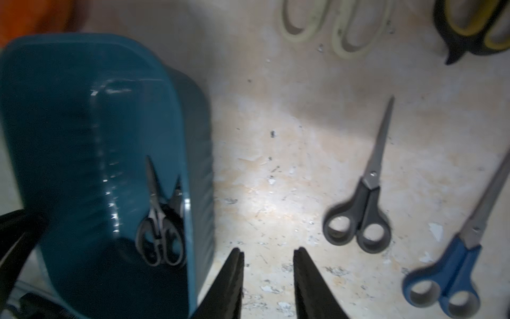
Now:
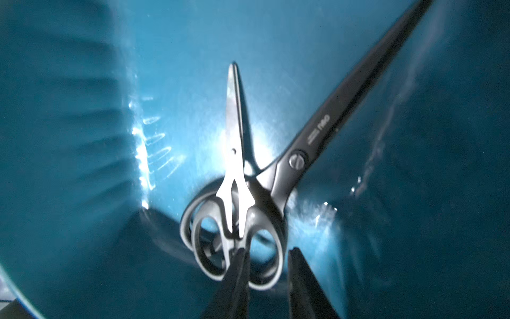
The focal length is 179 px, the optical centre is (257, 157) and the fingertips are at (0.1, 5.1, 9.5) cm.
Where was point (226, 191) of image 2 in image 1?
[152, 214]
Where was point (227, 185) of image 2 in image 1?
[152, 211]
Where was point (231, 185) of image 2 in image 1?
[154, 210]
